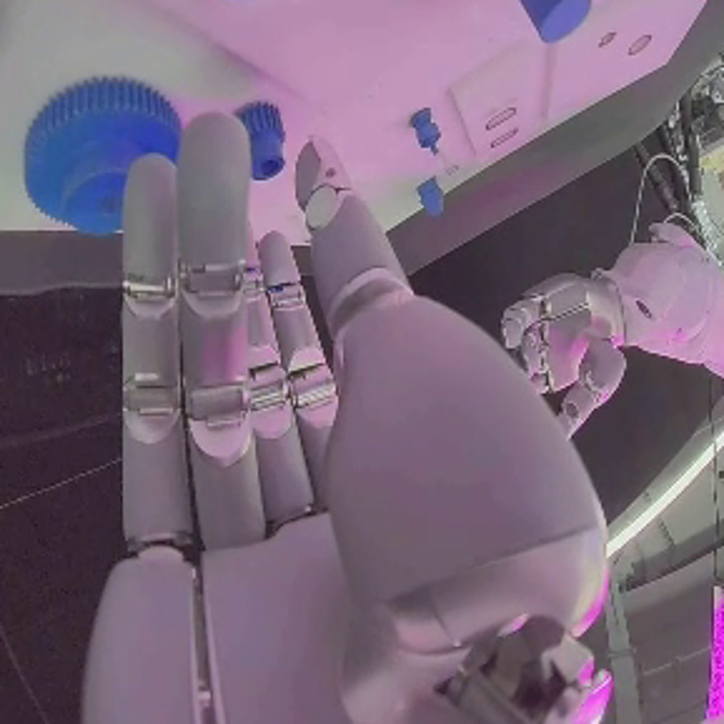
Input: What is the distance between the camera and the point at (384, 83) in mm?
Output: Roughly 144 mm from the viewpoint.
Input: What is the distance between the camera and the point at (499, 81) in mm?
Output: Roughly 171 mm from the viewpoint.
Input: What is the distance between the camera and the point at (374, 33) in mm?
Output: Roughly 110 mm from the viewpoint.
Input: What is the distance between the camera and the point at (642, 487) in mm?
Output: Roughly 1104 mm from the viewpoint.
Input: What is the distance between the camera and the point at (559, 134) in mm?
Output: Roughly 298 mm from the viewpoint.
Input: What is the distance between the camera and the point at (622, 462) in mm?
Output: Roughly 1081 mm from the viewpoint.
